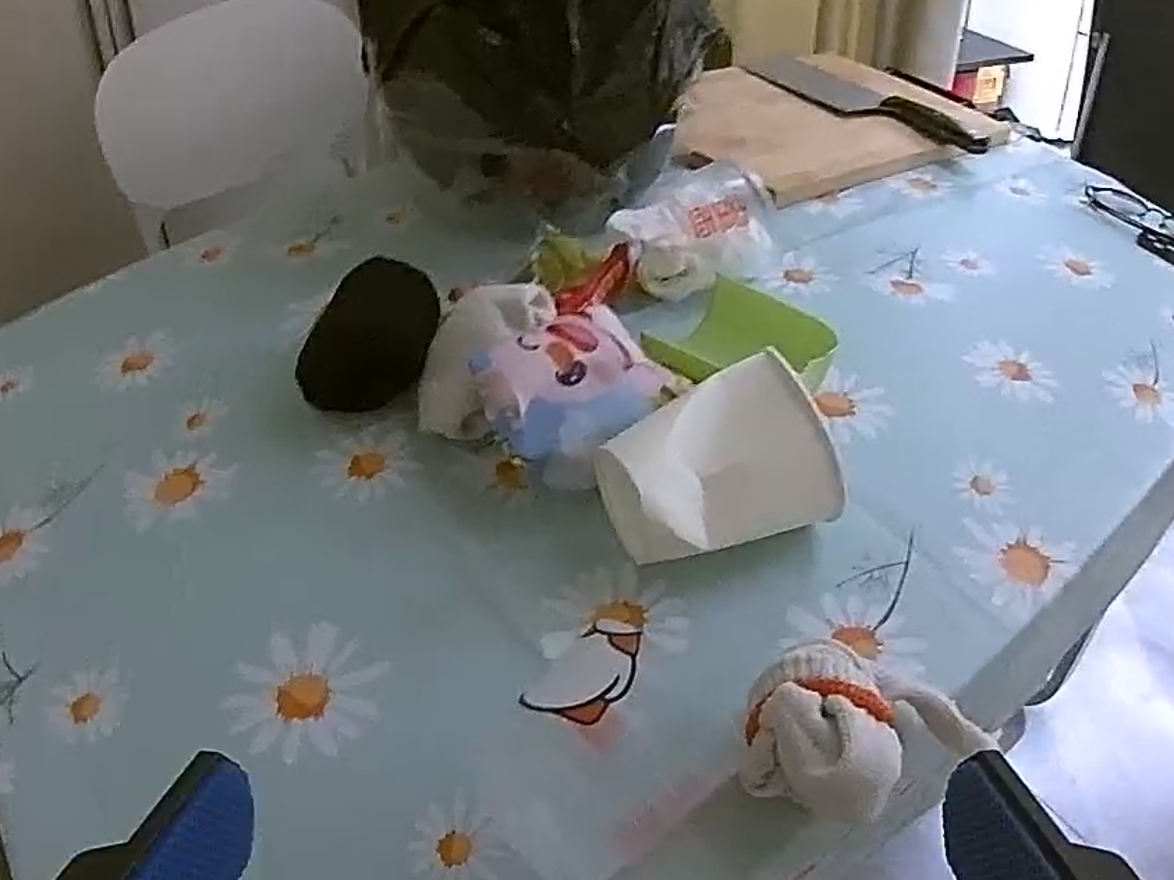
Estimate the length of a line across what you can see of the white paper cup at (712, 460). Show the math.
Real size ≈ 6.6 cm
Edge pixels: (686, 396), (746, 541)
Size in pixels = √((746 - 686)² + (541 - 396)²) = 157 px
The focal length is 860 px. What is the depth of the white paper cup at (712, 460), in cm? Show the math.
Distance = focal length · real size / size in pixels = 860 · 6.6 / 157 = 36.2 cm
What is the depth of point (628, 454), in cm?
34.3
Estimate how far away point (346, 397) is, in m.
0.425
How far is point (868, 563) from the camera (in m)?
0.372
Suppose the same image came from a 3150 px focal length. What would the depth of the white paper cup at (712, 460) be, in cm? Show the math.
Distance = focal length · real size / size in pixels = 3150 · 6.6 / 157 = 132.4 cm
